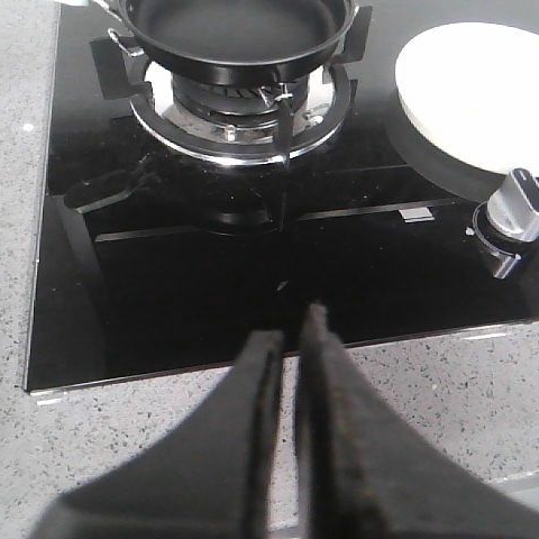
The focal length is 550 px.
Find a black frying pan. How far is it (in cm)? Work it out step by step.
Position in the image: (245, 44)
Opposite edges: (138, 43), (337, 43)
Apparent size = 337 − 138 = 199 px
Actual size ≈ 12.8 cm
Depth = focal length × actual size ÷ apparent size = 550 × 12.8 ÷ 199 = 35.4 cm
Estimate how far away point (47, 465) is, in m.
0.274
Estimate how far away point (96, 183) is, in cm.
38.4
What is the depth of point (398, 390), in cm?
31.3
